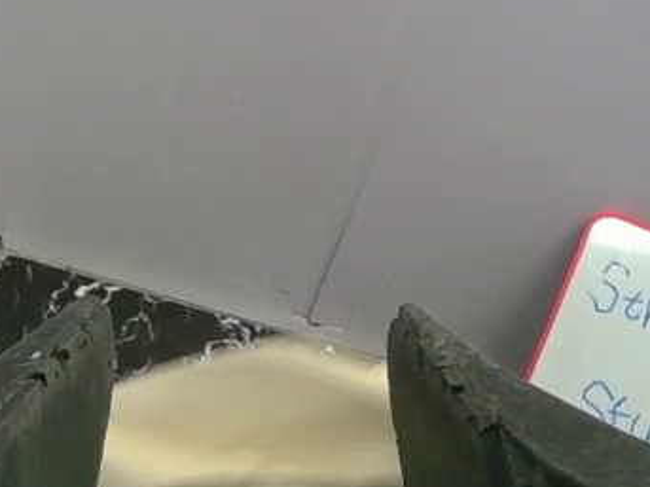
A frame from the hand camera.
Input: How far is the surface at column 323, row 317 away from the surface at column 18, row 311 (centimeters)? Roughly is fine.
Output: I'd say 34 centimeters.
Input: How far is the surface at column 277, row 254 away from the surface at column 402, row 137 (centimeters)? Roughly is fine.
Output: I'd say 19 centimeters.
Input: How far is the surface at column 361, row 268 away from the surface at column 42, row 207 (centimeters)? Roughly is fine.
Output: I'd say 36 centimeters.
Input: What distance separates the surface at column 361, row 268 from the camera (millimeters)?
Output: Its depth is about 916 millimeters.
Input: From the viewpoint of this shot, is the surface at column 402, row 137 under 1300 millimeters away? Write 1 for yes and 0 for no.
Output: 1
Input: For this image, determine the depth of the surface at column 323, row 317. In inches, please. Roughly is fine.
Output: 37 inches or so.
